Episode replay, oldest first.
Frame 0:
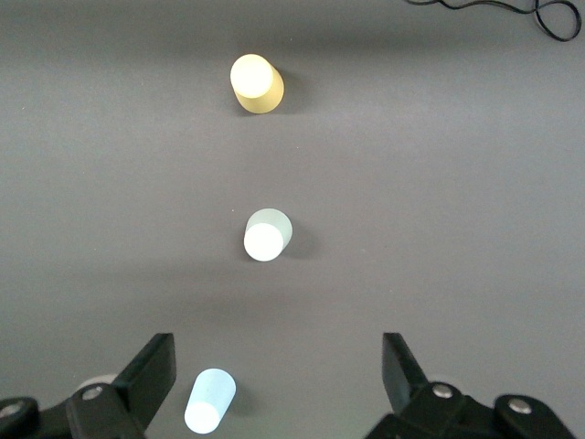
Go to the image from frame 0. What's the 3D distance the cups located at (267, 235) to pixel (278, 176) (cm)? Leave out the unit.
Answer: 12.5
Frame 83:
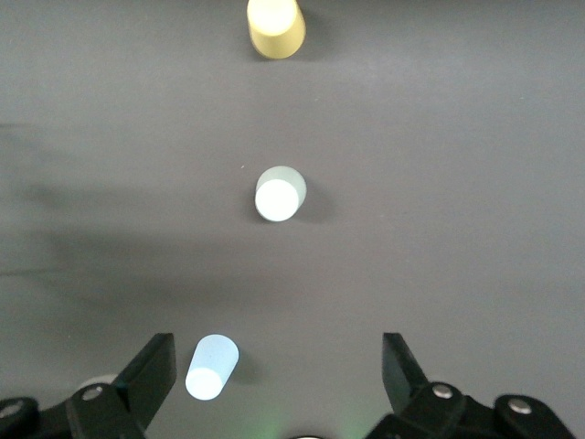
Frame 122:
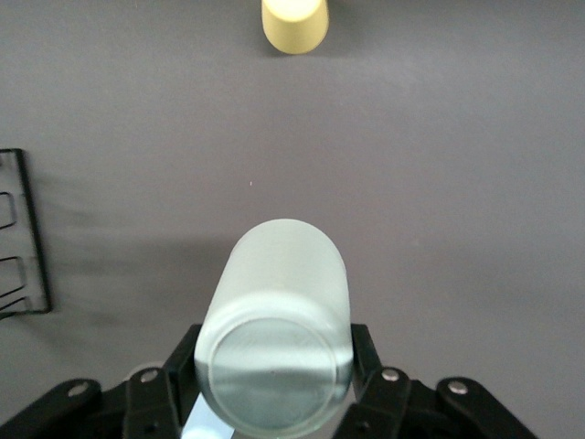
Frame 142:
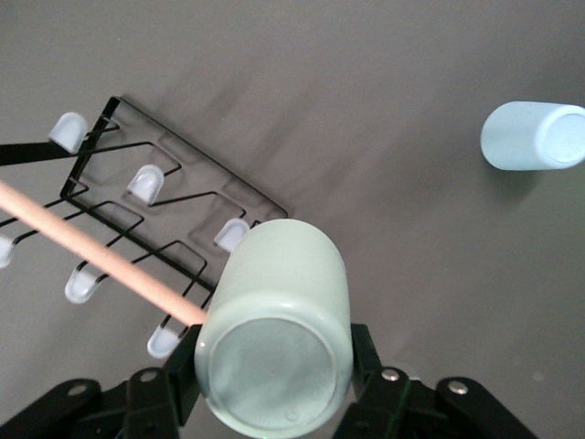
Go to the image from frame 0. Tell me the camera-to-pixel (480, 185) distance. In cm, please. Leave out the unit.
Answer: 56.9
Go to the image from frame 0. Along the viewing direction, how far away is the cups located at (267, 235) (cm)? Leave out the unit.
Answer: 49.4
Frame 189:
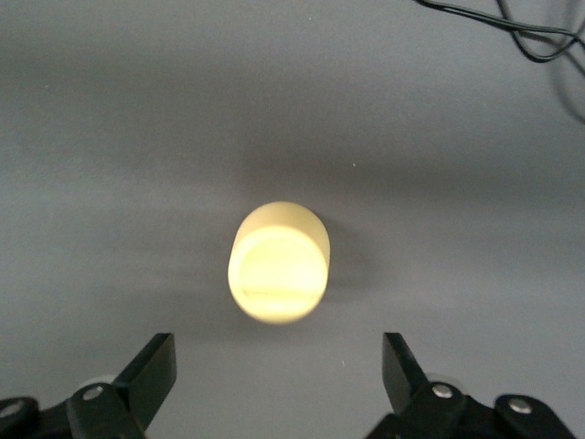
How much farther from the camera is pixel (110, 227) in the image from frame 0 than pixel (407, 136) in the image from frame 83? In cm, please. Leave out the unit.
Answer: 7.9
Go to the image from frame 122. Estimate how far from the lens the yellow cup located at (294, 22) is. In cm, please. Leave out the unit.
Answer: 33.6
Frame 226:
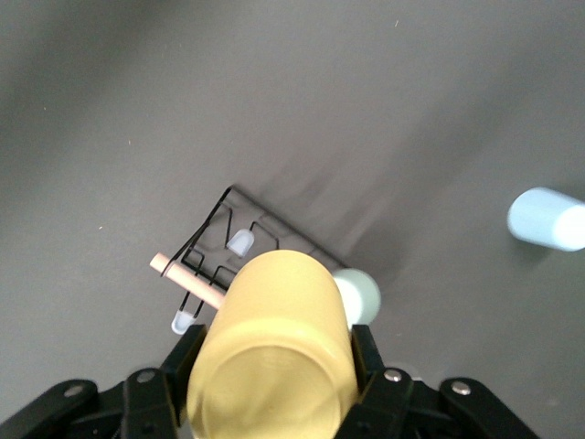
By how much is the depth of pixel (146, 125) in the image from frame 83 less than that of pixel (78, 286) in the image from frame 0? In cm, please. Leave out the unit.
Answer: 9.1
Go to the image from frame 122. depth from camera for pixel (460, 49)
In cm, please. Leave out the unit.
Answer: 41.0
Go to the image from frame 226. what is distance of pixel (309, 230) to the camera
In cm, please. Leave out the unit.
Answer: 50.3
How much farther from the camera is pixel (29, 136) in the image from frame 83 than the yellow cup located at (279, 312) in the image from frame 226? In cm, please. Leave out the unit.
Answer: 41.3
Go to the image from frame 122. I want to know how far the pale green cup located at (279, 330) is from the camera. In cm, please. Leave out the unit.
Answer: 12.2
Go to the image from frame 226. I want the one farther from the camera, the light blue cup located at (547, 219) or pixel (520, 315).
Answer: pixel (520, 315)
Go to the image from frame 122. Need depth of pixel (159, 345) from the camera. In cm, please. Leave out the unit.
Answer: 50.5
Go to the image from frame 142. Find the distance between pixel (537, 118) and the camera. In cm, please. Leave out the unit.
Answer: 32.4
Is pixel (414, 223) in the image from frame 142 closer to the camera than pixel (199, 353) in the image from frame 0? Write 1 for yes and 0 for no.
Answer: 1
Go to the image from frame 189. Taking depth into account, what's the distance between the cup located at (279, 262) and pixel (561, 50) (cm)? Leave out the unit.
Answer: 27.5
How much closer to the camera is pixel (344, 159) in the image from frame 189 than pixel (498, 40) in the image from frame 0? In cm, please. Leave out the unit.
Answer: 25.0
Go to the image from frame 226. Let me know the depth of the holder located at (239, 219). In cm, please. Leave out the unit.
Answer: 49.7
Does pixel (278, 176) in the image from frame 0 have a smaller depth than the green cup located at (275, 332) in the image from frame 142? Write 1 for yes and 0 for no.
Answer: 0
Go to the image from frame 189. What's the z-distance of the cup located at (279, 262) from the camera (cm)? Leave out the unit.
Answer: 19.7
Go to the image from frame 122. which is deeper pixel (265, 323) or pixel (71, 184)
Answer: pixel (71, 184)
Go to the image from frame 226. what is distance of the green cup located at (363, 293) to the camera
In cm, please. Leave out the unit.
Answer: 37.1
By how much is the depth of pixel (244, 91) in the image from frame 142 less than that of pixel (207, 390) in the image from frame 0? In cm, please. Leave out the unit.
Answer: 20.9
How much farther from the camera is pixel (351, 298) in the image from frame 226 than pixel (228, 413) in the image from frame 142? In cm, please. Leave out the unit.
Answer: 22.4
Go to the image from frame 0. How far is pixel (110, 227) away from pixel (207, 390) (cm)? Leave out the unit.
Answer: 32.3
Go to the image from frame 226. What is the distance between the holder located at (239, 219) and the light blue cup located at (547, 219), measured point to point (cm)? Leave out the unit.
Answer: 40.0
